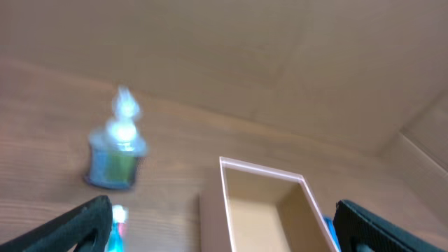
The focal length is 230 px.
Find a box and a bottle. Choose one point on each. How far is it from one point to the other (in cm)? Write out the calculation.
Box: at (262, 216), depth ~ 47.1 cm
Bottle: at (119, 149), depth ~ 32.6 cm
Difference in the image plane ~ 27.6 cm
Depth difference = 47.1 - 32.6 = 14.5 cm
Straight-line distance = sqrt(difference in the image plane**2 + depth difference**2) = sqrt(27.6**2 + 14.5**2) = 31.2 cm
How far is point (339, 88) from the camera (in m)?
0.759
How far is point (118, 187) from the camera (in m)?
0.380
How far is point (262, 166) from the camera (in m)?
0.609
